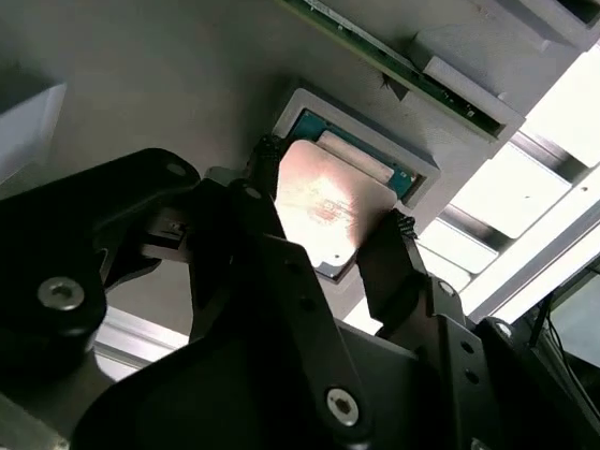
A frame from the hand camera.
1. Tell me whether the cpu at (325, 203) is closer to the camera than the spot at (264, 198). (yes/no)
no
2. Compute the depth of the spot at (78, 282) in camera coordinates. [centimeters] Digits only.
6.7
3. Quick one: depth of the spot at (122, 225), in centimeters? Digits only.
8.9
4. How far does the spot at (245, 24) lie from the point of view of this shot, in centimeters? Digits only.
13.1
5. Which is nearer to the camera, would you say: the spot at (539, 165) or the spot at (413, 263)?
spot at (413, 263)
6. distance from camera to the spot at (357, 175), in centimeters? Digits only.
14.3
